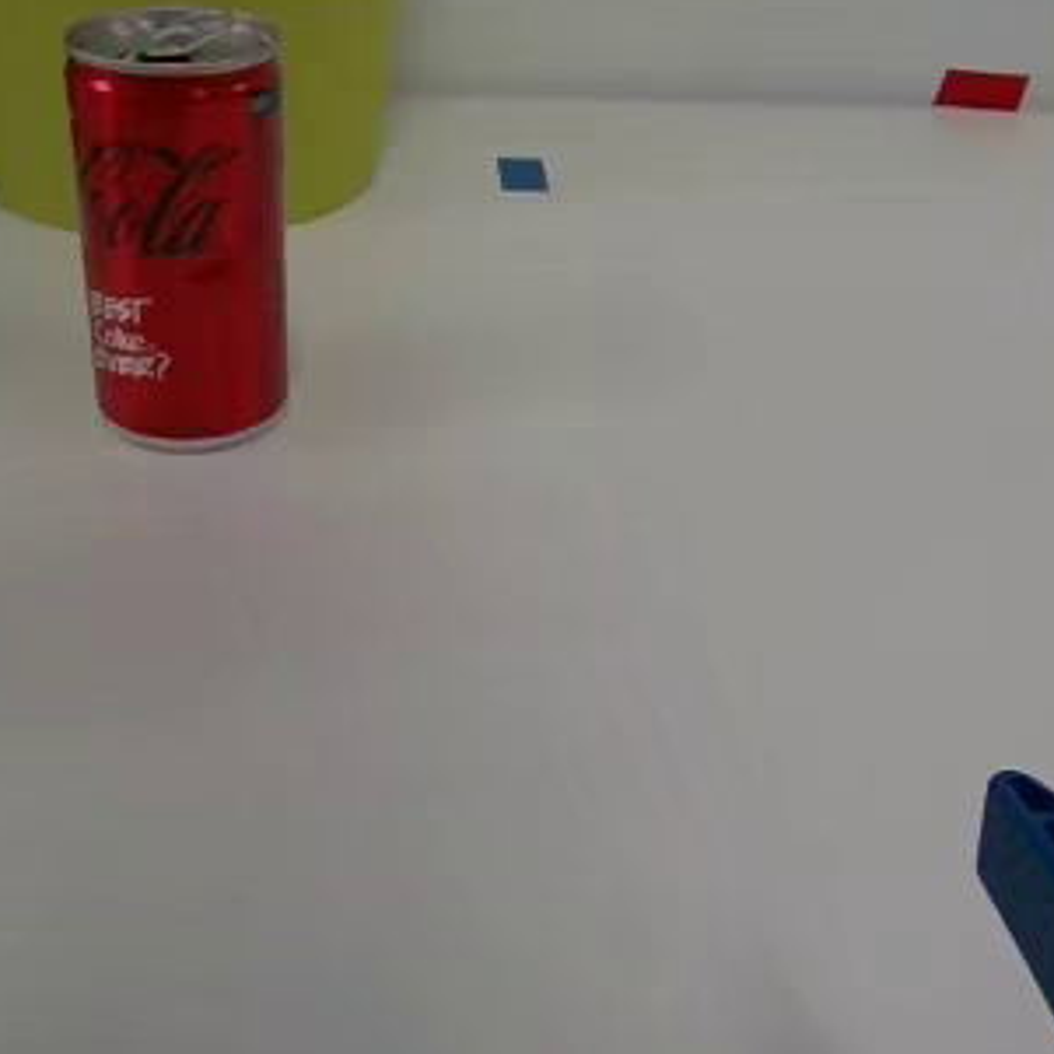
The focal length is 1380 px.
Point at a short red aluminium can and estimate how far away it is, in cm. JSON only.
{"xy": [176, 225], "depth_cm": 33.0}
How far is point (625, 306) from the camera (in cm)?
45.8
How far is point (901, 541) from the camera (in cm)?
34.8
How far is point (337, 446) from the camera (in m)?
0.372
